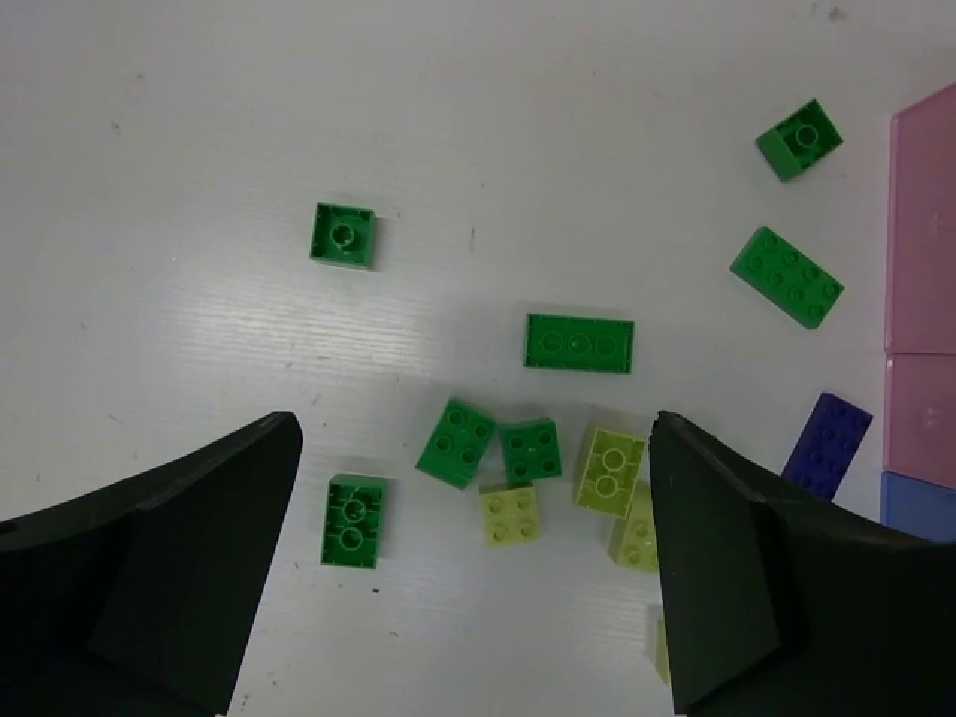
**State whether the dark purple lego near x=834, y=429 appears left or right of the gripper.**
Right.

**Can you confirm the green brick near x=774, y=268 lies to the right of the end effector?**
Yes.

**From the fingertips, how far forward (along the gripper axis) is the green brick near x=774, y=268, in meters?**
0.188 m.

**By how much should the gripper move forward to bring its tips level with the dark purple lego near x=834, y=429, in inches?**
4.5 in.

